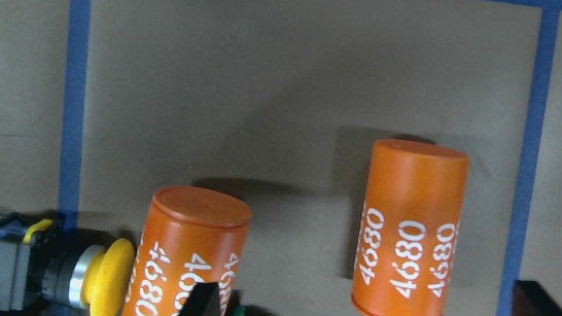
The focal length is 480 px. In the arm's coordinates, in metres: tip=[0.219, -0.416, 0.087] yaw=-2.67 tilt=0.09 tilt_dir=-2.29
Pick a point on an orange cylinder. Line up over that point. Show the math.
Orange cylinder: pixel (417, 179)
Going straight down, the gripper lands at: (342, 213)
Error right in the image ≈ 0.028 m
Error up in the image ≈ 0.027 m
Image right, in the arm's axes = (cos(yaw), sin(yaw)) = (cos(-2.67), sin(-2.67)) = (-0.891, -0.454)
Image up, in the arm's axes = (-sin(yaw), cos(yaw)) = (0.454, -0.891)
Move = error right × image right + error up × image up = 0.028 × (-0.891, -0.454) + 0.027 × (0.454, -0.891) = (-0.013, -0.037) m
Target = tip + move = (0.219, -0.416) + (-0.013, -0.037) = (0.206, -0.453) m
Length of the move = √((-0.013)² + (-0.037)²) = 0.039 m
Lined up to begin with (within 0.02 m)? 0.039 ≥ 0.02, so no
